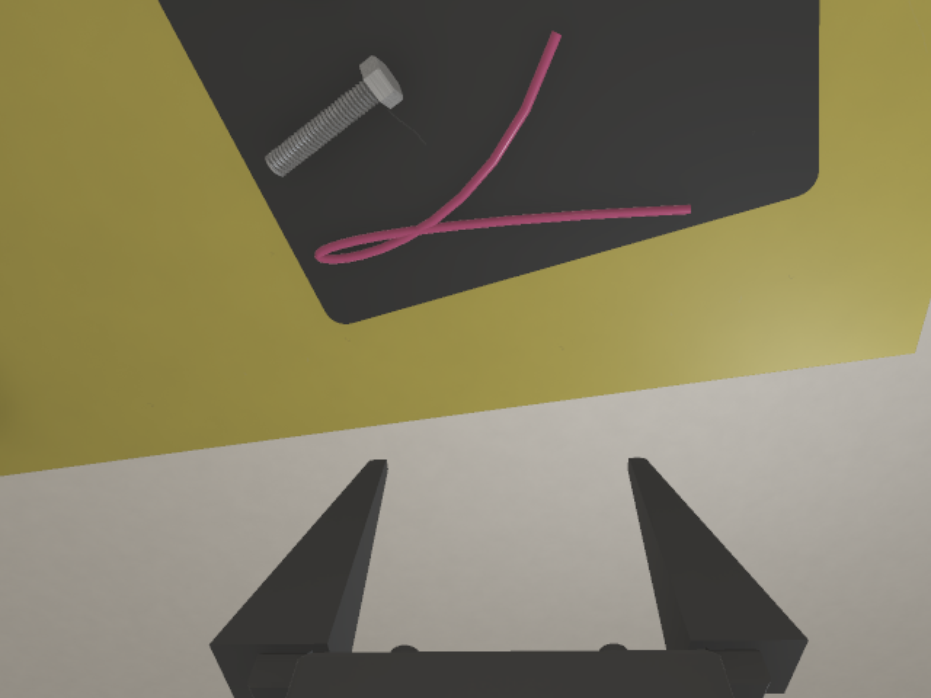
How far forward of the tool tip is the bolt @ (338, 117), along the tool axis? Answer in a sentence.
In the gripper's forward direction, the gap from the tips to the bolt @ (338, 117) measures 25.5 cm.
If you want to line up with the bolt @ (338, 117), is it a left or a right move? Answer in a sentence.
To line up with the bolt @ (338, 117), the gripper must shift left.
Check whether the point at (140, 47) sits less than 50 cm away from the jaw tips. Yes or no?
Yes.
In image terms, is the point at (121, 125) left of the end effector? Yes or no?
Yes.
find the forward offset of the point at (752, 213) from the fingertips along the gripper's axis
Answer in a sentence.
The fingertips would draw level with the point at (752, 213) after a forward move of 28.5 cm.
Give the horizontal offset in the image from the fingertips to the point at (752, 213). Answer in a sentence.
The side-to-side move that centers the gripper on the point at (752, 213) is 17.6 cm right.
